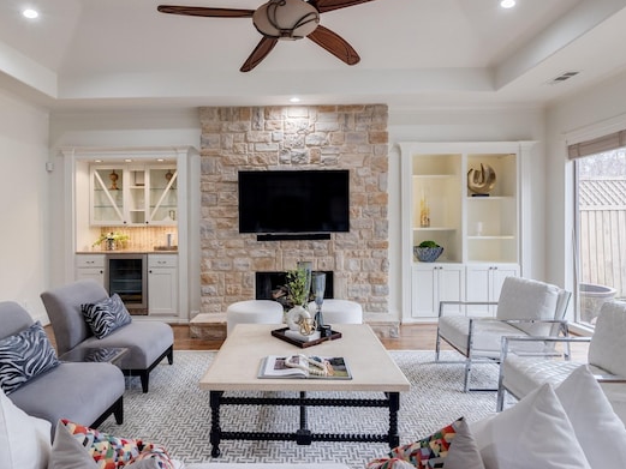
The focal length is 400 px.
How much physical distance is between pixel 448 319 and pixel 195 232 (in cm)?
318

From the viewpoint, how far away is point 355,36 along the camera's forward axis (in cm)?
410

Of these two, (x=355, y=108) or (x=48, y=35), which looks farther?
(x=355, y=108)

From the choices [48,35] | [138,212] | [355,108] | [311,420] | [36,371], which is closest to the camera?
[36,371]

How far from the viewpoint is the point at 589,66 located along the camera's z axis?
153 inches

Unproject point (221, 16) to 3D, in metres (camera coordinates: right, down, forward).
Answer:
(-0.54, -1.29, 2.33)

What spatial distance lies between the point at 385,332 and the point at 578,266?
7.95 ft

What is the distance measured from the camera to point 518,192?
5.27 meters

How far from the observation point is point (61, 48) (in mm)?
4033

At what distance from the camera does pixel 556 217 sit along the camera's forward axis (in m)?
5.12

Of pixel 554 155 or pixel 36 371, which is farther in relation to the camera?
pixel 554 155

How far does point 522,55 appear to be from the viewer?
4079 mm

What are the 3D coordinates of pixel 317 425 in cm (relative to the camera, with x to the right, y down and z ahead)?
(3, 121, 258)

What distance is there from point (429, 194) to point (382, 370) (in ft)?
12.5

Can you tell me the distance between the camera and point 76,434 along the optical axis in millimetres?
1086

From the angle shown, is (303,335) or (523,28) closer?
(303,335)

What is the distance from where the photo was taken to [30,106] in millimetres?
4659

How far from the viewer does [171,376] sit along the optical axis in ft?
11.0

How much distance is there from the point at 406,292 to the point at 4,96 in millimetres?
5239

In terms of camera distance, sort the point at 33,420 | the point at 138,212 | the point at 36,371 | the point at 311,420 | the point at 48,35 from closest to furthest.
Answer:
the point at 33,420 → the point at 36,371 → the point at 311,420 → the point at 48,35 → the point at 138,212

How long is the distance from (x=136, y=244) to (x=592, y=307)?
19.5ft

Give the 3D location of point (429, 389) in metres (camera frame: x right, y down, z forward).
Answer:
(0.89, 1.20, 3.21)

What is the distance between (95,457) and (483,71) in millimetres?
4920
